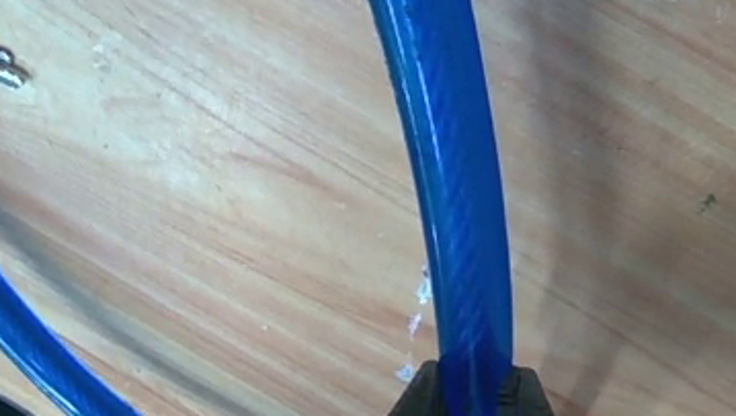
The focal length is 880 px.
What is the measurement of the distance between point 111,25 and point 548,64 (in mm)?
90

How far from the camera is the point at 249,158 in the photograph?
18.1cm

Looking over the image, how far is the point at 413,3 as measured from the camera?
110 mm

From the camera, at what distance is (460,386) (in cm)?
13.5

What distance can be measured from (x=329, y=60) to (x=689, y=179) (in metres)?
0.063

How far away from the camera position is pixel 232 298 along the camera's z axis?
8.47 inches

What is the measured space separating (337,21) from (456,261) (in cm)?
4.6

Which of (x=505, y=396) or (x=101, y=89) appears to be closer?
(x=505, y=396)

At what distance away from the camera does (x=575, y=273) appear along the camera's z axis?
0.492ft

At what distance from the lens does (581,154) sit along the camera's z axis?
0.443 ft

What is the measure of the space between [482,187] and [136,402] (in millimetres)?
192

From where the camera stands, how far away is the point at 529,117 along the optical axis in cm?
13.6

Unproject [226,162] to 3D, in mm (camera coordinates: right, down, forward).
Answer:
(-27, -9, 185)

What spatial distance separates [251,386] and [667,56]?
155 mm

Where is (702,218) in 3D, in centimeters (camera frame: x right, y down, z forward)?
(5.1, 0.1, 12.9)

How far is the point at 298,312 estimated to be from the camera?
0.203 m

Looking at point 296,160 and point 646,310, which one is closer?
point 646,310

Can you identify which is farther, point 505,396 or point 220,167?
point 220,167

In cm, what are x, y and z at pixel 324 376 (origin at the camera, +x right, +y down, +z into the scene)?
(-1.0, 4.1, 21.5)

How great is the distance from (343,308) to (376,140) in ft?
0.162

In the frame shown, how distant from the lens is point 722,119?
0.386 feet
